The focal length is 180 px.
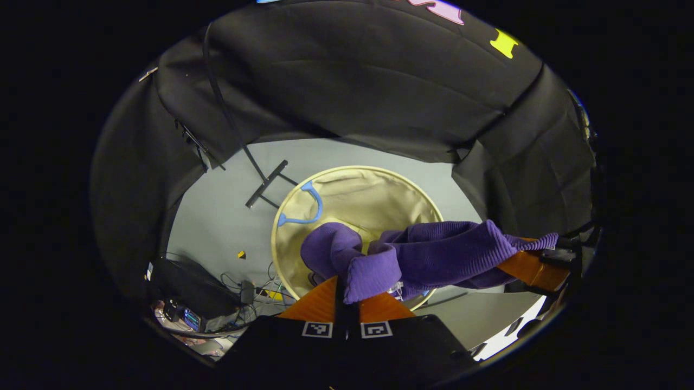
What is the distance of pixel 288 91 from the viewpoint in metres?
0.47

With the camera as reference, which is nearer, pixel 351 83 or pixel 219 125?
pixel 351 83

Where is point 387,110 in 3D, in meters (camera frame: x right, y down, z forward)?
(0.134, -0.325, 0.494)

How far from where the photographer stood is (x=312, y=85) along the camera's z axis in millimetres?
449

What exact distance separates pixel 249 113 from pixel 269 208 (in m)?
0.47

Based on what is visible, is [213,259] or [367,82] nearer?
[367,82]

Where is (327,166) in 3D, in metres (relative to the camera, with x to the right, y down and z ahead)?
(-0.089, -0.163, 0.780)

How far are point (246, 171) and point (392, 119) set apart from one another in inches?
27.21

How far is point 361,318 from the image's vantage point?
77 millimetres

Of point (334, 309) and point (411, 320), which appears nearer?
point (411, 320)

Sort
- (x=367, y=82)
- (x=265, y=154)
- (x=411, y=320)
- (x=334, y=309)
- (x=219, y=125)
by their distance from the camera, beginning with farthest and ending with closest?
(x=265, y=154), (x=219, y=125), (x=367, y=82), (x=334, y=309), (x=411, y=320)

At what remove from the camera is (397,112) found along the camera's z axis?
49.3cm

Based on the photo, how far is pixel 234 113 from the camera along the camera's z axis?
51.4 cm

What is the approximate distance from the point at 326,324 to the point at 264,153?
86.2 cm

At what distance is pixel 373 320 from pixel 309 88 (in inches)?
25.29

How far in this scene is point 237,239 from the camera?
0.64m

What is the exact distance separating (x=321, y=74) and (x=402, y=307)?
61.7 cm

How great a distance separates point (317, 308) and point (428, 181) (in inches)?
34.21

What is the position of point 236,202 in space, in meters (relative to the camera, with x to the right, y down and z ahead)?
(-0.511, 0.024, 0.687)

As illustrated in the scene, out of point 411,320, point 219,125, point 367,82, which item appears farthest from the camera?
point 219,125

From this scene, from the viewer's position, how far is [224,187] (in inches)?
27.38

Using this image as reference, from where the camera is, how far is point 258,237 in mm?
660

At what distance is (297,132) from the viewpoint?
2.287 ft
